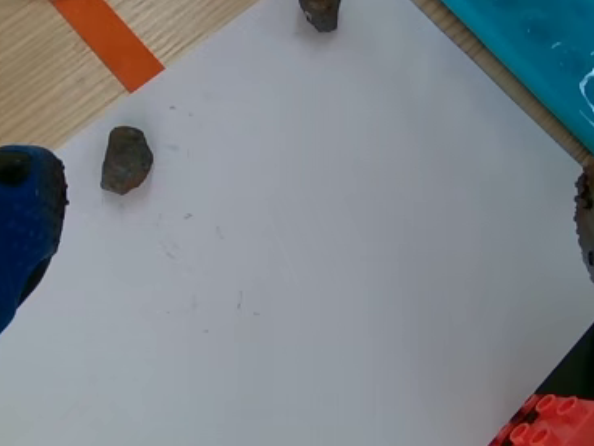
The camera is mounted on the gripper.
Edge to edge, how wide is the dark brown rock at (128, 157)? (in cm) 1.9 centimetres
